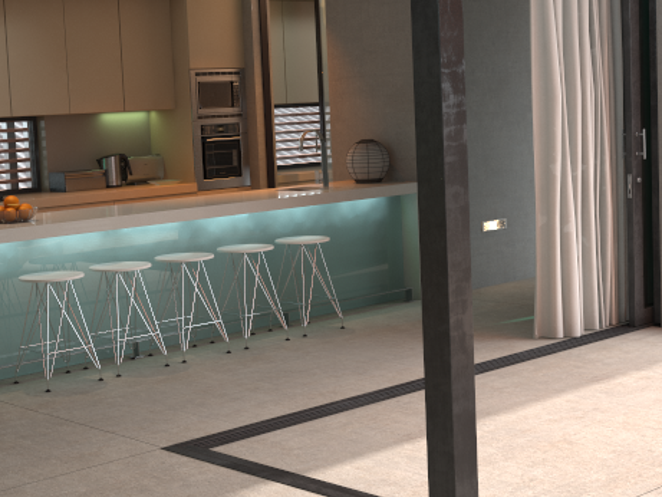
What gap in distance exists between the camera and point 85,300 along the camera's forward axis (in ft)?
25.7

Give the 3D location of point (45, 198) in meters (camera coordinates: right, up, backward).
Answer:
(-2.20, 0.38, -9.72)

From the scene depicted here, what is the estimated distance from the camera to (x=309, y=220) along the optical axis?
9090mm

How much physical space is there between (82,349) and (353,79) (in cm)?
351

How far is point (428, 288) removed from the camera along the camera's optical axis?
4278 millimetres

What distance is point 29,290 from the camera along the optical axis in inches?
297

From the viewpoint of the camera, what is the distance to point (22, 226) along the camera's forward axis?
7.37 m

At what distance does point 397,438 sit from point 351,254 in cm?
362

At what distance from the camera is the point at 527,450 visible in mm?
5603

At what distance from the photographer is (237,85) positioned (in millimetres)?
10982

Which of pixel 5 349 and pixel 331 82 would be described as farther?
pixel 331 82

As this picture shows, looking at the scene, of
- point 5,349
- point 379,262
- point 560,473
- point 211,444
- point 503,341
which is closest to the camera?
point 560,473

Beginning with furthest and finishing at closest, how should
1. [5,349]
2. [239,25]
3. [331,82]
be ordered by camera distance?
1. [239,25]
2. [331,82]
3. [5,349]

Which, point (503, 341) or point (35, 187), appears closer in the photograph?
point (503, 341)

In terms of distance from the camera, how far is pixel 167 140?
431 inches

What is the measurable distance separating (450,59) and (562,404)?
2742 millimetres

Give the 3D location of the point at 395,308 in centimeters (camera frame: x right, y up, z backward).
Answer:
(48, -44, -939)

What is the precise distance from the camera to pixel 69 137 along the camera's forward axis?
1056cm

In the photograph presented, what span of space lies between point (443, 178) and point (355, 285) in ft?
17.4

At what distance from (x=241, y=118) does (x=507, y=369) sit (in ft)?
15.1

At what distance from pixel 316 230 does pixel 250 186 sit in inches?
83.8

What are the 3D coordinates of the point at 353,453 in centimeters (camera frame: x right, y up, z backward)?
(10, -91, -567)

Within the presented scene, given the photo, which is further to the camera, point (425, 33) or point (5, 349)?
point (5, 349)
